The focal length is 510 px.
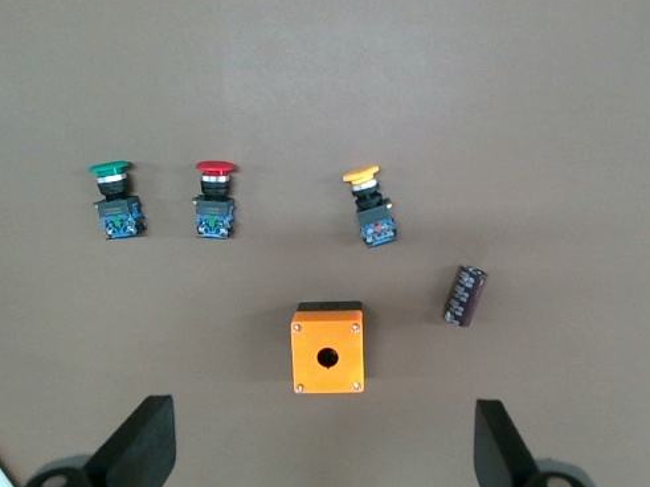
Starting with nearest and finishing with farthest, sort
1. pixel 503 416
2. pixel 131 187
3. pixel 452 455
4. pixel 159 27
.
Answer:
pixel 503 416 → pixel 159 27 → pixel 131 187 → pixel 452 455

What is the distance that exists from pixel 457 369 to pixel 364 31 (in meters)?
0.384

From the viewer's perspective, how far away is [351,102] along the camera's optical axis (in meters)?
0.526

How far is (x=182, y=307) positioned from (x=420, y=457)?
12.95 inches

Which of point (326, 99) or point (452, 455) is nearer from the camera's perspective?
point (326, 99)

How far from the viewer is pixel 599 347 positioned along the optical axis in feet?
1.850

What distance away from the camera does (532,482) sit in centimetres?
10.7

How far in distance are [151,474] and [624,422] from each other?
612 mm

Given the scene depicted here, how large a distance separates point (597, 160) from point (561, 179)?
4.2 cm

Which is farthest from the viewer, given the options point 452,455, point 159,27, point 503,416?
point 452,455

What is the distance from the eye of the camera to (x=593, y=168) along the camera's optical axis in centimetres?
52.2

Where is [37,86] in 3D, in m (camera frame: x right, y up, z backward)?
(-0.298, 0.164, -0.548)

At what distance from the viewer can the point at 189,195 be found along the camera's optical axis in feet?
1.842

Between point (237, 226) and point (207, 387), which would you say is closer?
point (237, 226)

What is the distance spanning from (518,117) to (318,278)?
0.901ft

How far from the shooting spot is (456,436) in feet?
1.968

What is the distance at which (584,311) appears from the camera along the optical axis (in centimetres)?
55.6

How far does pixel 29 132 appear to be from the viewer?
0.560 meters

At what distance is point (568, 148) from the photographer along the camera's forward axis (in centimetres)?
51.9

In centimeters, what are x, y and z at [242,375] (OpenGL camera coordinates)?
(-9.3, -15.1, -60.2)

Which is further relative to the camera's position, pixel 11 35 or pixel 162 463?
pixel 11 35

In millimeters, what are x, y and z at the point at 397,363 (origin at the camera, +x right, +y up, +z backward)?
(84, -136, -585)

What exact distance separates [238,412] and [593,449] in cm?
42.2
